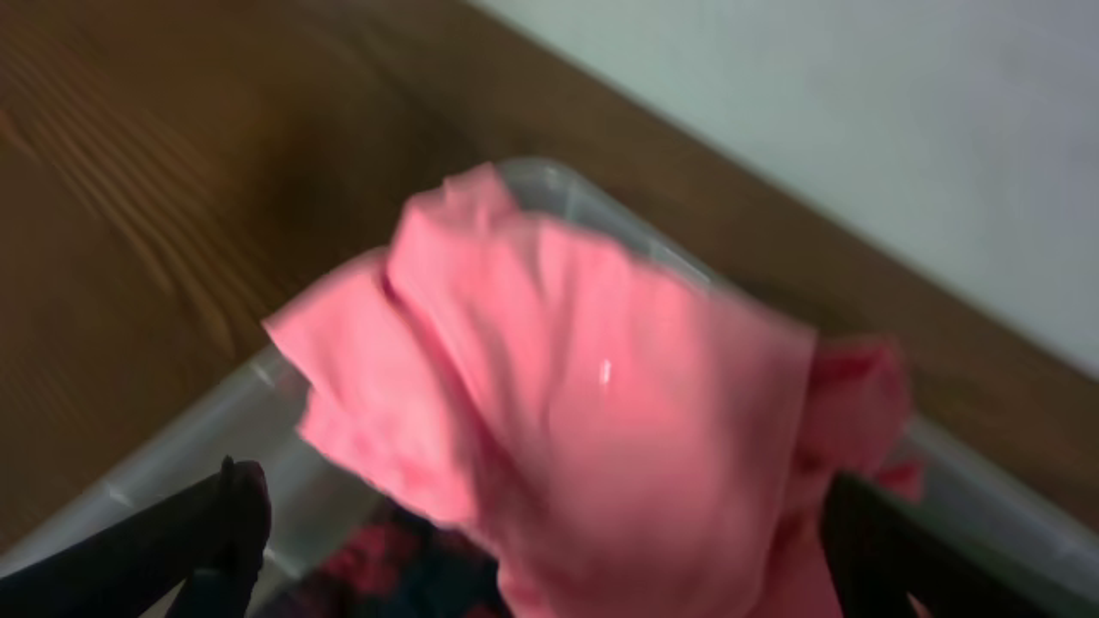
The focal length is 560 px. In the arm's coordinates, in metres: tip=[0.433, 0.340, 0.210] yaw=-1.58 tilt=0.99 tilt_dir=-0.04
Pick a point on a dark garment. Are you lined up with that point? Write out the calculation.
Dark garment: at (409, 572)
Going straight down, the gripper lands at: (529, 577)
Offset right in the picture ≈ -0.045 m
Offset up in the picture ≈ 0.006 m
Picture right, in the arm's axes = (cos(yaw), sin(yaw)) = (cos(-1.58), sin(-1.58)) = (-0.009, -1.000)
Picture up, in the arm's axes = (-sin(yaw), cos(yaw)) = (1.000, -0.009)
Move = offset right × picture right + offset up × picture up = -0.045 × (-0.009, -1.000) + 0.006 × (1.000, -0.009) = (0.006, 0.045) m
New position = tip + move = (0.433, 0.340) + (0.006, 0.045) = (0.439, 0.385) m
Distance to move = √(0.006² + 0.045²) = 0.045 m
Lined up (within 0.02 m)? 0.045 ≥ 0.02, so no
